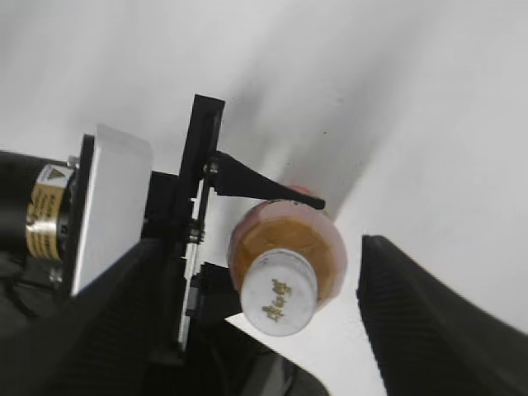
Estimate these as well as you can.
How deep is the bottle relative to the fingertips, in the gripper's pointing direction? Use cm.
Answer: The bottle: 3.8 cm.
How far up or down in the gripper frame must the TCP shift to be aligned with the white cap? Use cm.
Answer: Offset is 2.8 cm down.
Should the TCP slide left or right to align with the bottle?
Answer: From what I can see, right.
